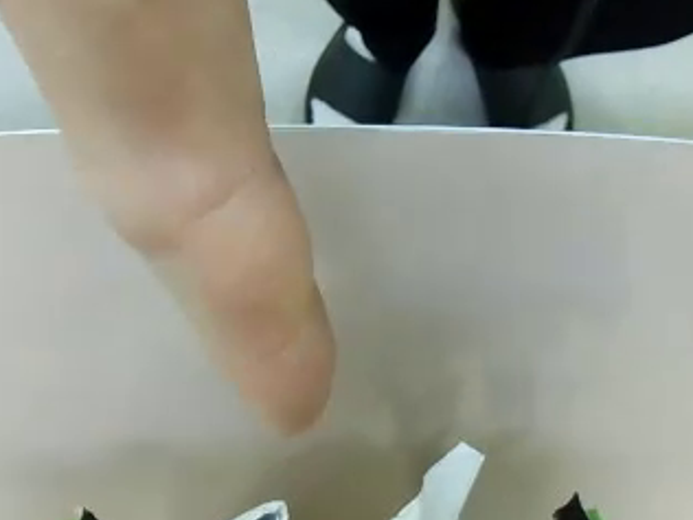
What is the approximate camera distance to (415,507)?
0.158 meters

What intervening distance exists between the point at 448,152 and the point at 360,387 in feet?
0.173

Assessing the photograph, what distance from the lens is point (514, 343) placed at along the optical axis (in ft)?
0.550

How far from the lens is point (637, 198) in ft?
0.545

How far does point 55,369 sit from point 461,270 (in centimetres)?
9.1

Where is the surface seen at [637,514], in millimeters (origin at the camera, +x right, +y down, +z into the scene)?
(68, 57, 169)

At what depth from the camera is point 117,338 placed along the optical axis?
0.167 metres

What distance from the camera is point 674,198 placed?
6.54 inches

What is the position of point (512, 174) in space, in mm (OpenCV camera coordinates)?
(35, -18, 166)

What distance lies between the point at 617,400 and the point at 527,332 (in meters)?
0.026

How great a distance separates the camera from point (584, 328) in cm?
16.8

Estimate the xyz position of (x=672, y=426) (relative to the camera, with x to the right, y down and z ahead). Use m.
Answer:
(0.075, 0.036, 0.169)

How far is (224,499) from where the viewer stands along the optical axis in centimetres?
16.9

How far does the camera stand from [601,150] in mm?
166

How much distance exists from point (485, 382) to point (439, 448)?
0.017m

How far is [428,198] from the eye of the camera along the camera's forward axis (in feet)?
0.546

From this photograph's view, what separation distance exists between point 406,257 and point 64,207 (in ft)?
0.245

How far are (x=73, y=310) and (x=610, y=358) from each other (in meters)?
0.118
